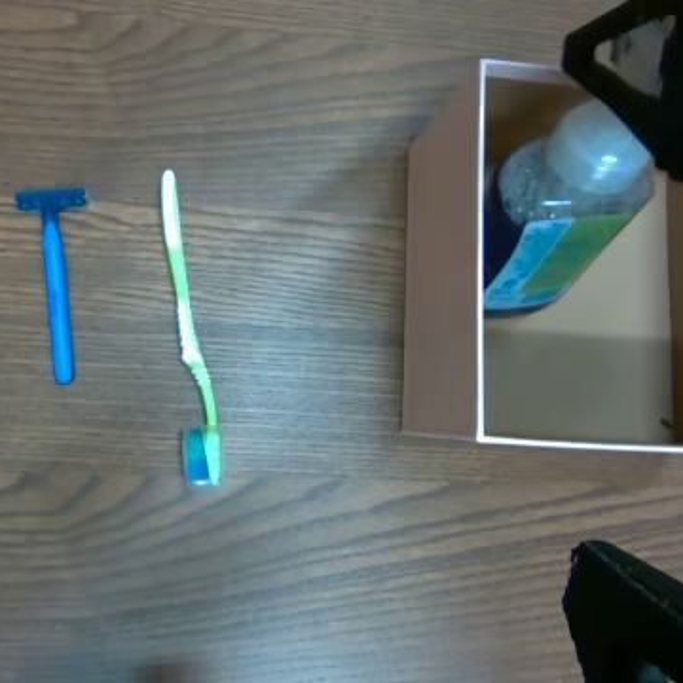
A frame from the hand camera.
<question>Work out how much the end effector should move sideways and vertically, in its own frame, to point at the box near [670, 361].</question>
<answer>266 millimetres to the right; 117 millimetres down</answer>
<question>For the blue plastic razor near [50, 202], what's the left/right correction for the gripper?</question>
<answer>129 millimetres to the left</answer>
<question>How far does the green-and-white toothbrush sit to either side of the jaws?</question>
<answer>38 millimetres to the left</answer>
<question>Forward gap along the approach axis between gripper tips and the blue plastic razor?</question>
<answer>290 millimetres</answer>
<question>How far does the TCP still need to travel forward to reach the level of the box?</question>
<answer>289 millimetres</answer>
